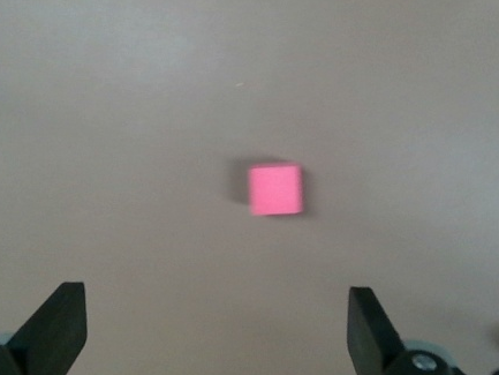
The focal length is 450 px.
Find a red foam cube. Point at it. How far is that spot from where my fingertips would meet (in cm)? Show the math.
Where the fingertips would meet: at (217, 311), depth ≈ 16.4 cm
Red foam cube: at (277, 192), depth ≈ 56.1 cm
Forward = object depth - fingertip depth = 56.1 - 16.4 = 39.7 cm
Right of the fingertips ≈ 5.0 cm
Down from the fingertips ≈ 0.0 cm
Straight-line distance = sqrt(forward^2 + right^2 + down^2) = sqrt(39.7^2 + 5.0^2 + 0.0^2) = 40.0 cm
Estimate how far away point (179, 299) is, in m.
0.63
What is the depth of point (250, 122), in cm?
61.5
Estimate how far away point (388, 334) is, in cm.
11.9
